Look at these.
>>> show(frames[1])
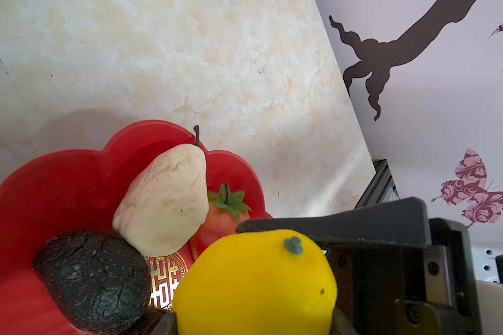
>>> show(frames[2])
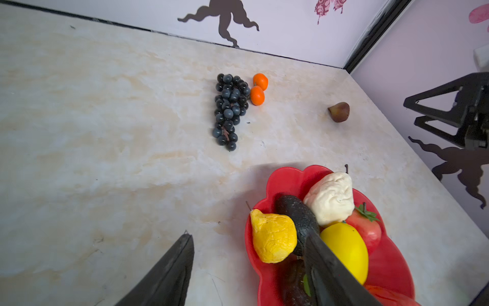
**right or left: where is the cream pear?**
Right.

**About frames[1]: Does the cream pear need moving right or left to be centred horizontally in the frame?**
Right.

